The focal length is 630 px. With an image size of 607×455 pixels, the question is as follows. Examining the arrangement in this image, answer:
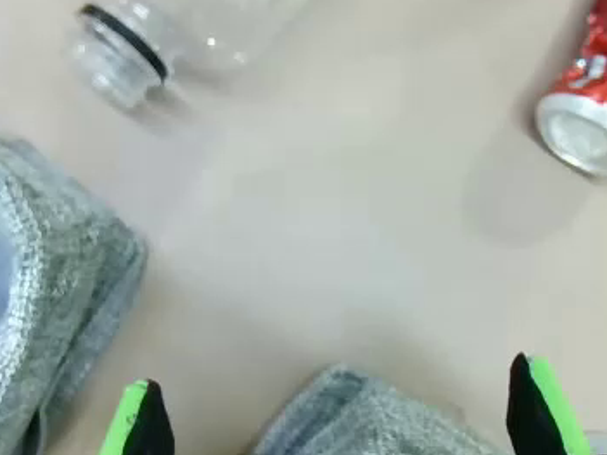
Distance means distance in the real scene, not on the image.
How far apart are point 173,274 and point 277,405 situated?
67 mm

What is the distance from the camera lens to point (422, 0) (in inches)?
10.76

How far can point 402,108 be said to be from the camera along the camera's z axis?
26.6cm

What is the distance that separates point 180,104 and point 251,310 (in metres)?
0.09

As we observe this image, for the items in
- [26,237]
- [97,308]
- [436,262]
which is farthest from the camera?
[436,262]

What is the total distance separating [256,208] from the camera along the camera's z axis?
0.26 meters

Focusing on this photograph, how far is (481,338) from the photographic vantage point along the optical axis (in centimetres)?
25.9

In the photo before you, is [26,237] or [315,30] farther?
[315,30]

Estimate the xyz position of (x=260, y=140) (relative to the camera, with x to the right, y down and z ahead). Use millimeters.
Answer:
(-18, -35, 258)

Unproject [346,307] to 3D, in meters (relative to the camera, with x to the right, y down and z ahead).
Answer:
(0.017, 0.032, 0.255)

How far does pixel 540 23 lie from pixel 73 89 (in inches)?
8.49

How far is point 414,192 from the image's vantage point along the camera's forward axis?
0.26 metres

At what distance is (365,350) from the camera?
0.25m

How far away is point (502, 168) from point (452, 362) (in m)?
0.09

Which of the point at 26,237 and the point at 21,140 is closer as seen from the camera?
the point at 26,237

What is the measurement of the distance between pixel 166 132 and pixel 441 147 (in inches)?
4.56

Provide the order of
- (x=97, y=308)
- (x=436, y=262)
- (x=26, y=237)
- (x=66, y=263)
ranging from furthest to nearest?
(x=436, y=262), (x=97, y=308), (x=66, y=263), (x=26, y=237)

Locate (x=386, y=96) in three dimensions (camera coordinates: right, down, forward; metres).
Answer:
(0.035, -0.056, 0.266)

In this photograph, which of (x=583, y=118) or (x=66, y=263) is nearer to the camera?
(x=66, y=263)

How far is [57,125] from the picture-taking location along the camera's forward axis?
250 mm

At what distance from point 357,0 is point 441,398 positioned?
176mm

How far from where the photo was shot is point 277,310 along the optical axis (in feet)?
0.82

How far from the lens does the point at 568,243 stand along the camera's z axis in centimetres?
26.8
